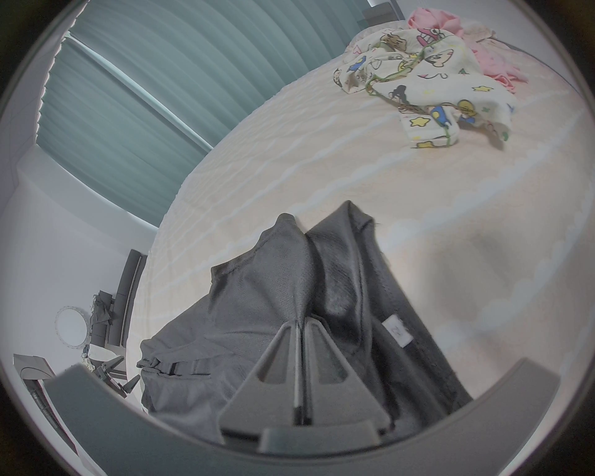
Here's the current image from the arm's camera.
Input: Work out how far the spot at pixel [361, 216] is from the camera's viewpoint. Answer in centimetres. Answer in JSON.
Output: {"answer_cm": 12.1}
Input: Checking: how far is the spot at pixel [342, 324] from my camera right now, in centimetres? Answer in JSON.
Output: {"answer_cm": 9.4}
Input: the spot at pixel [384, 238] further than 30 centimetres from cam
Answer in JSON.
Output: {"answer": false}
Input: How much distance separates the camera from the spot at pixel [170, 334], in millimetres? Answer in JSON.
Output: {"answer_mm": 206}
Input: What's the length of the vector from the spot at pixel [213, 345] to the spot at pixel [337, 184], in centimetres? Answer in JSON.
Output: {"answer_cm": 22.7}
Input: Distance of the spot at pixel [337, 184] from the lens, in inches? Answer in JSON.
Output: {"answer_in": 6.4}
